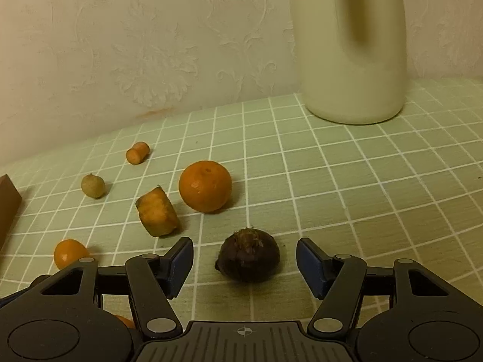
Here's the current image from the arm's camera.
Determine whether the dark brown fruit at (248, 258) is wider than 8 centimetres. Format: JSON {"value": false}
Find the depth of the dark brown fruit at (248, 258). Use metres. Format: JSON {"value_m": 0.167}
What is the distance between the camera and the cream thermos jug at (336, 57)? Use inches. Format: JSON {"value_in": 10.0}
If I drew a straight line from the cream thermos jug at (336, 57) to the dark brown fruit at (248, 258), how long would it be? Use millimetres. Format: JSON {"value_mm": 207}
